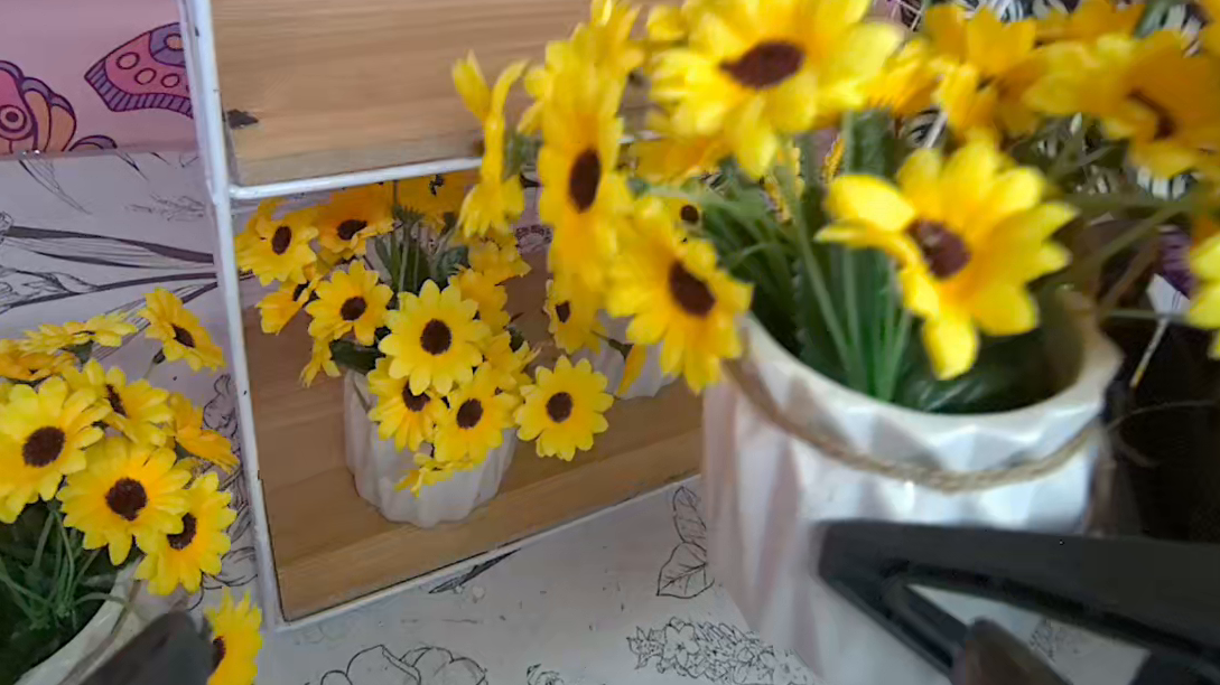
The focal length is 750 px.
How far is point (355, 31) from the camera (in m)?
0.266
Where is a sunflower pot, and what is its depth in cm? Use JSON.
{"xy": [813, 453], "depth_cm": 15.7}
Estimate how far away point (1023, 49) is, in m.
0.160
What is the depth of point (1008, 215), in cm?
12.3
